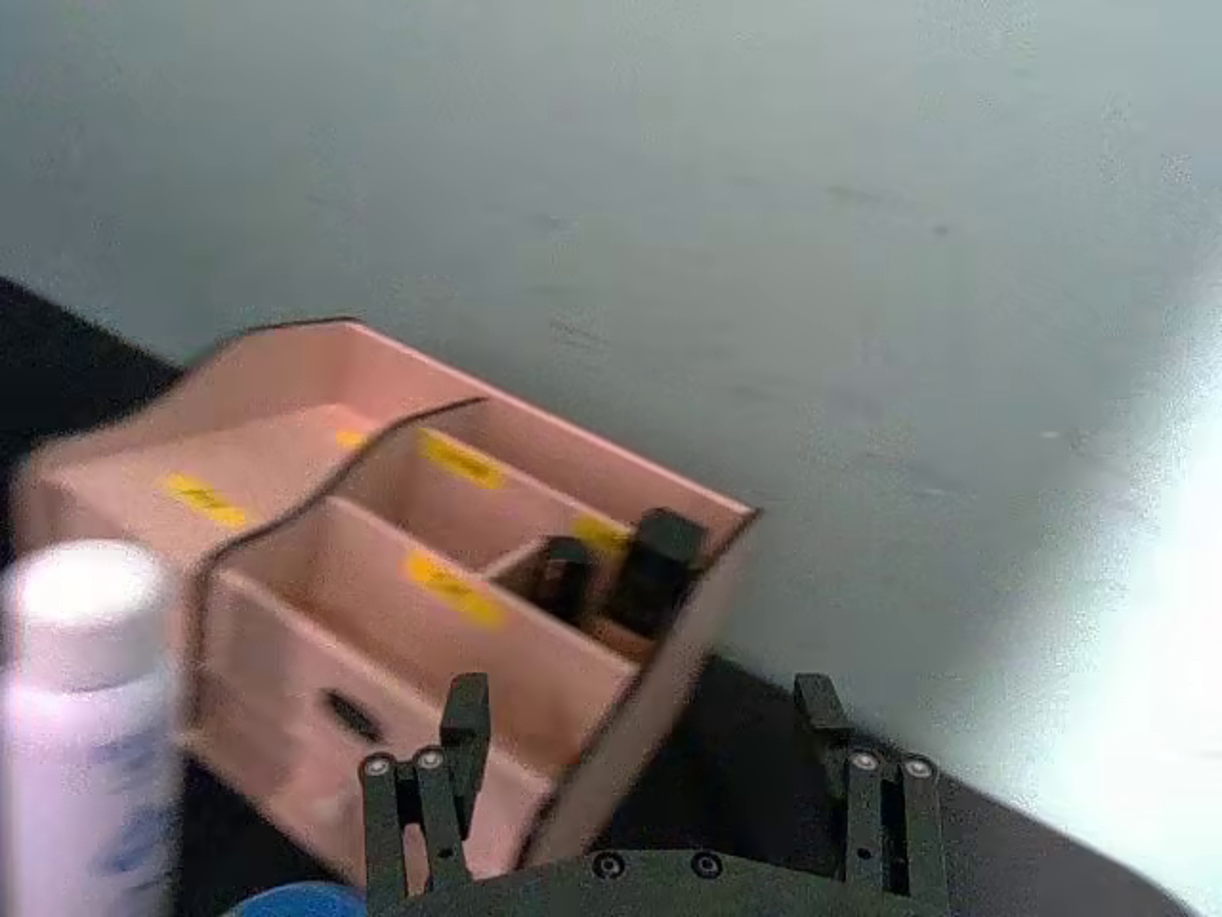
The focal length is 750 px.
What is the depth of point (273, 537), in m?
0.316
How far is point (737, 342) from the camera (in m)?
0.442
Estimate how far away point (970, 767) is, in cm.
46.2
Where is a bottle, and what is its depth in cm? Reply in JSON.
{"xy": [90, 772], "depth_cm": 20.2}
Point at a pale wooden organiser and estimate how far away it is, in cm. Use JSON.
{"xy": [350, 501], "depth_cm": 33.8}
